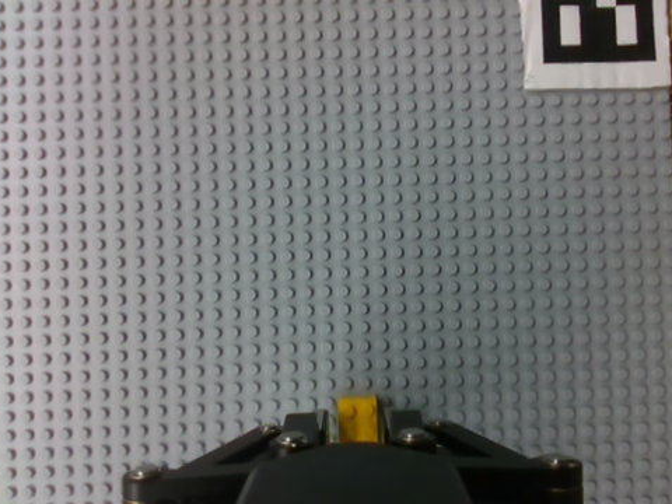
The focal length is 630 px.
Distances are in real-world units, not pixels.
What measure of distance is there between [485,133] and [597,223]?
63 mm

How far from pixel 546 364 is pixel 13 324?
0.23 m

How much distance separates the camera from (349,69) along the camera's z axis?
275 millimetres

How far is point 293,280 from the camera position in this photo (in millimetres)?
275

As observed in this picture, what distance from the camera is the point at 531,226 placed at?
0.895 feet

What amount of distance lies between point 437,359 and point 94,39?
20.1 centimetres

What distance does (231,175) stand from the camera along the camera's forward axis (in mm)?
276

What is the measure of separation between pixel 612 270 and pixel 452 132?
92mm

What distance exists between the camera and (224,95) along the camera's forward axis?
0.28 metres

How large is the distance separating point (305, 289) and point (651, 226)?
0.505 feet

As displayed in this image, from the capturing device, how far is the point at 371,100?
0.28 metres

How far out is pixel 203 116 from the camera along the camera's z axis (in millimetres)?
276

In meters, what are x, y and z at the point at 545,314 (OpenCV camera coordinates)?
(0.091, 0.027, 0.272)

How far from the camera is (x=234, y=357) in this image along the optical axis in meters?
0.28

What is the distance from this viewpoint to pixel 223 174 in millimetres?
276

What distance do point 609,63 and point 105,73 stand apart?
21.9cm

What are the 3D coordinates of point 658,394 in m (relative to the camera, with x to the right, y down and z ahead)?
(0.141, 0.062, 0.272)

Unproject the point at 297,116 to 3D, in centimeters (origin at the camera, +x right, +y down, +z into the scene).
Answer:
(-1.7, -5.9, 27.6)
